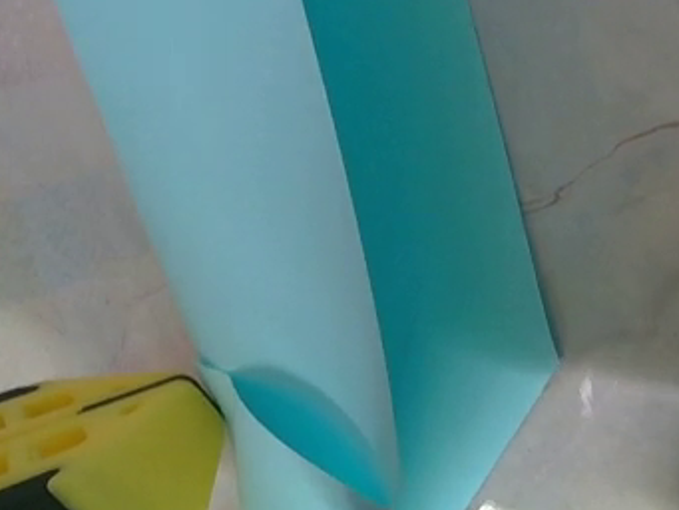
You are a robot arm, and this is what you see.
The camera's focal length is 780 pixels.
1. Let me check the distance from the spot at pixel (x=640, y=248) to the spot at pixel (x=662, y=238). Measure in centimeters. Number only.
0.3
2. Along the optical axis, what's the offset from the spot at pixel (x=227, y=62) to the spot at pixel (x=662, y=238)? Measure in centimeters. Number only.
-4.1
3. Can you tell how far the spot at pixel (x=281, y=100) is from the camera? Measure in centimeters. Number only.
11.4
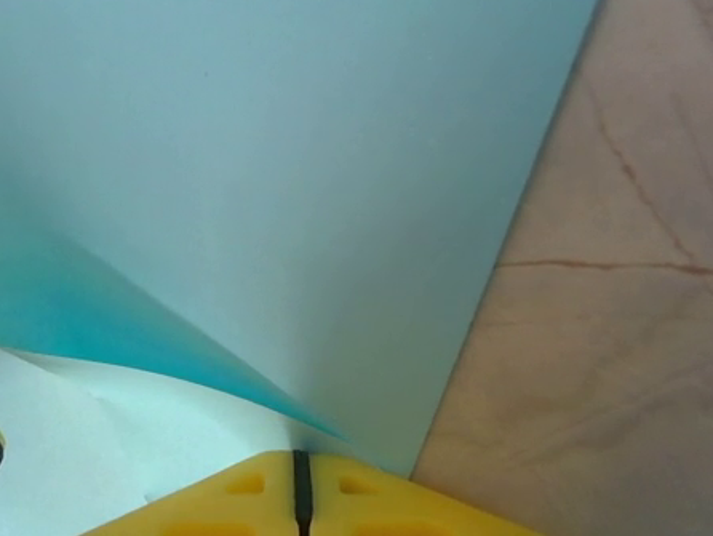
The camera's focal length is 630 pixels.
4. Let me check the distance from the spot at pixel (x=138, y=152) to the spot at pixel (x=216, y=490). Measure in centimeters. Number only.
4.5
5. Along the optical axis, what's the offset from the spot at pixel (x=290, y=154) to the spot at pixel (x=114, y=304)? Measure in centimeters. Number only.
3.4
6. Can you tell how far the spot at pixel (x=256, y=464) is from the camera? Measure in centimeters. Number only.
8.3
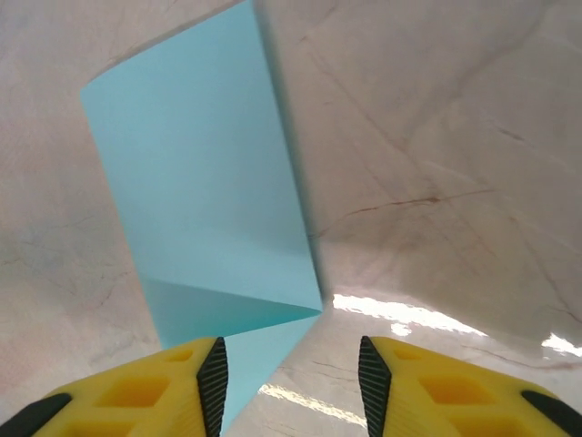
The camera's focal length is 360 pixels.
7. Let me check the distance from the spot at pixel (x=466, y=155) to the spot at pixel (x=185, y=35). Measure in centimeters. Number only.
9.8
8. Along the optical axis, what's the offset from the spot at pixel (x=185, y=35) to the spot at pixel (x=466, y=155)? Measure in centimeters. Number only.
-3.2
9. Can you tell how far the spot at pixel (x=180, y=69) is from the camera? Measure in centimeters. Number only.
12.7
